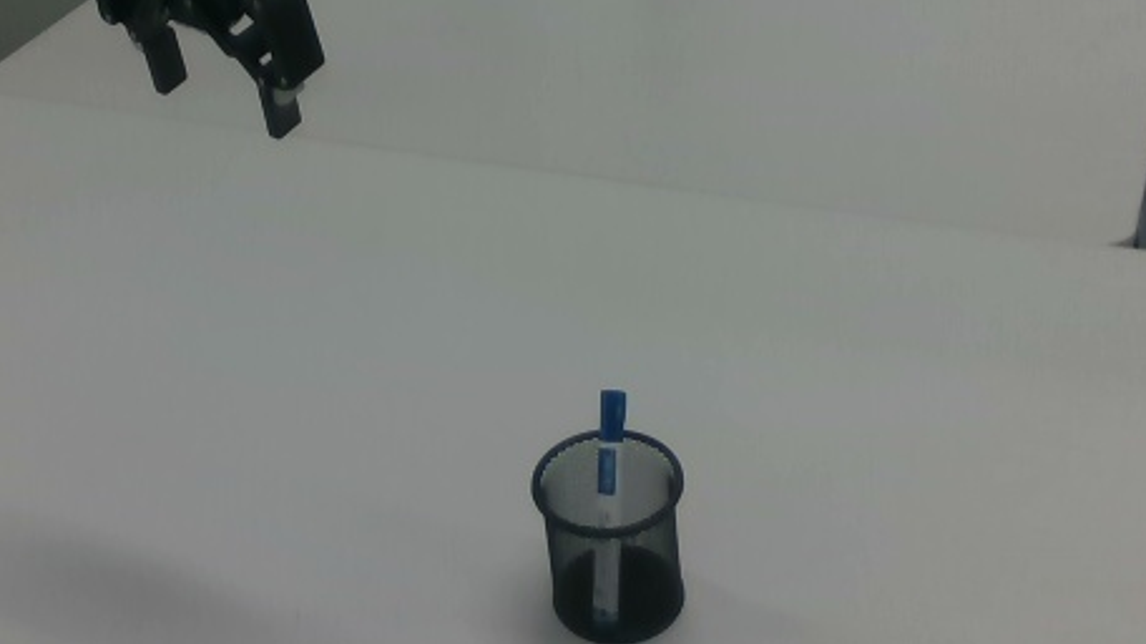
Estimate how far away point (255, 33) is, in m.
0.833
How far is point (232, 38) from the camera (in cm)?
82.5
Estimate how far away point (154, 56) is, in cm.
89.7
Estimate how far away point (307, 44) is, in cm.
82.4
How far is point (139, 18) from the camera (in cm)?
86.5
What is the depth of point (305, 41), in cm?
82.4
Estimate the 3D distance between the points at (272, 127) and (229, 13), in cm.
7.2
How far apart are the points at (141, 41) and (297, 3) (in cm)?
12.7
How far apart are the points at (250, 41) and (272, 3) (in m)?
0.042
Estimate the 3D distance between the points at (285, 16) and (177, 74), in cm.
13.5
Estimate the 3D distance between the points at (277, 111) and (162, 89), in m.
0.094
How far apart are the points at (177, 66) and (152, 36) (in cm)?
3.0
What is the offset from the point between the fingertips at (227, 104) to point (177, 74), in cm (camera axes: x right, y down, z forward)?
-3.3, -2.0, 2.0
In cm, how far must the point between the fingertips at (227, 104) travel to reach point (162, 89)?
4.4
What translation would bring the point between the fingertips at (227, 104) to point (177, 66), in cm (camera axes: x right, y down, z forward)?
-3.3, -2.4, 1.8
